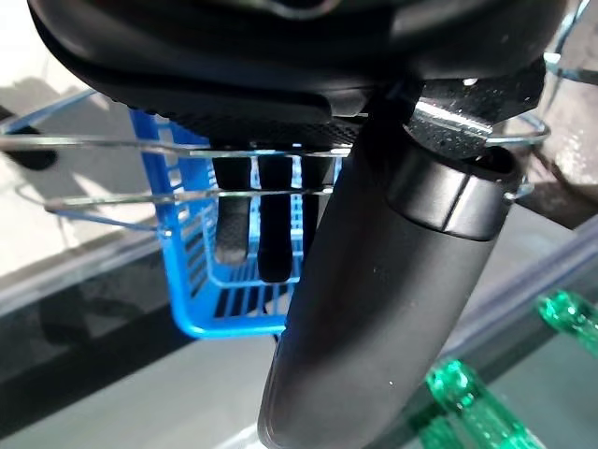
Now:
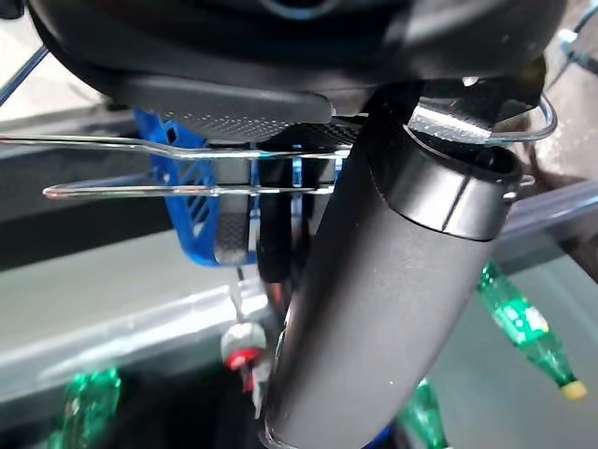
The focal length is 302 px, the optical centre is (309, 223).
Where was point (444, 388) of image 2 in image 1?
out of view
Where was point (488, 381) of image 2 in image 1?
out of view
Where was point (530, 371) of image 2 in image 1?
out of view
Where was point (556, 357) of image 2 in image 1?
out of view
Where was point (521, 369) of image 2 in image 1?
out of view
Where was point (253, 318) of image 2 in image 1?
hidden
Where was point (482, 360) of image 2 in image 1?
out of view
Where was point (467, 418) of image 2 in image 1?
out of view
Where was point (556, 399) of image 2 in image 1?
out of view
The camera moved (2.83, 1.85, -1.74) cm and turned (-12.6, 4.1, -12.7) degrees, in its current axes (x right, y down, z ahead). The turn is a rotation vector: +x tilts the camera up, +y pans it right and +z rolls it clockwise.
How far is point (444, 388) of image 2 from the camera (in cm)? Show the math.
In image 1: out of view, so can't triangulate
Depth ≈ 61.3 cm
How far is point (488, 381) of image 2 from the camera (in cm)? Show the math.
In image 1: out of view, so can't triangulate
Depth ≈ 62.2 cm
